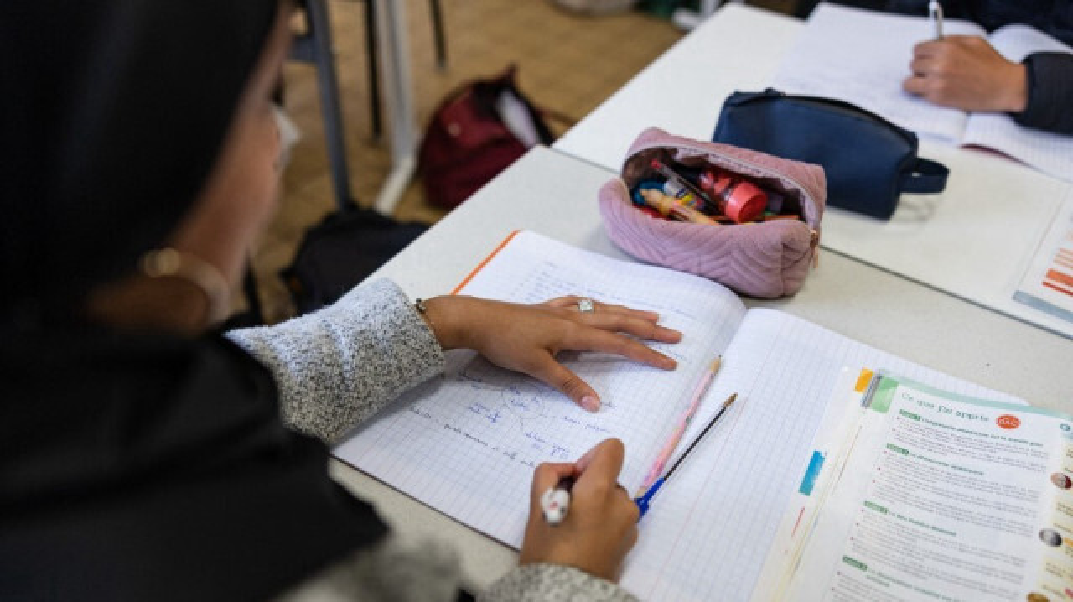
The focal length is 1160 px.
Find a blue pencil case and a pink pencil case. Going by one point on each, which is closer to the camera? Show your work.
Blue pencil case: pixel (834, 146), depth ≈ 101.5 cm
Pink pencil case: pixel (725, 243), depth ≈ 89.8 cm
Comparison: 89.8 < 101.5
Closer to the camera: pink pencil case
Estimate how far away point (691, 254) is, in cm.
92.0
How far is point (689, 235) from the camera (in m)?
0.91
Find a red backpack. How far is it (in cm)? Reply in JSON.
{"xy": [476, 138], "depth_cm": 180.6}
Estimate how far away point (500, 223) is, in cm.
100.4
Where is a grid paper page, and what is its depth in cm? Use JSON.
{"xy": [528, 418], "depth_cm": 82.2}
